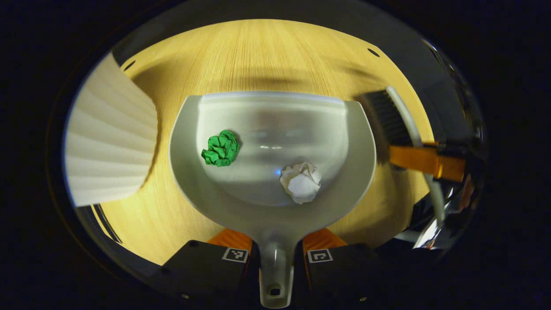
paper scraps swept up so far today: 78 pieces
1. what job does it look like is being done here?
it looks like bits of scrap are being cleaned up off a table.
2. How far is the dustpan located at (275, 207) away from the surface at (238, 135)? Report lengths in inches. Roughly is fine.
4
3. Which object has the greater depth, the wooden desktop located at (267, 53) or the crumpled green paper ball located at (220, 148)?
wooden desktop
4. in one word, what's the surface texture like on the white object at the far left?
ribbed
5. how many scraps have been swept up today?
78 pieces
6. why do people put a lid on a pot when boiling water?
it keeps the heat in so the water boils faster.
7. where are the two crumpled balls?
the green and white crumpled balls are both in the dustpan.
